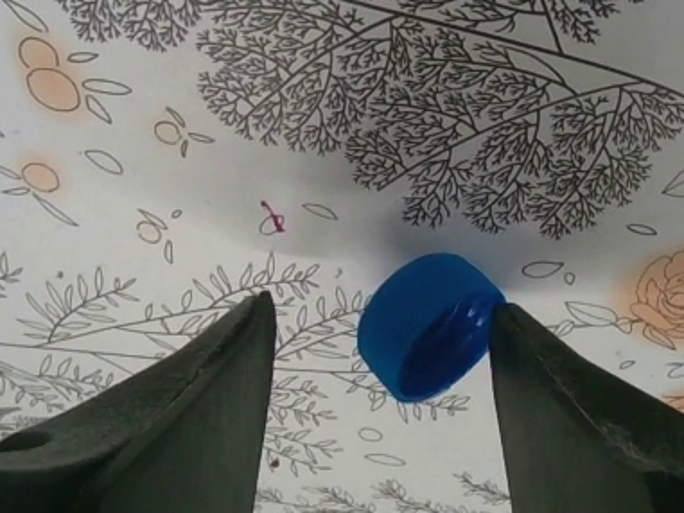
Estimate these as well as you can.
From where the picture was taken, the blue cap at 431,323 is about 0.146 meters away.
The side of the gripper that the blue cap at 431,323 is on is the right.
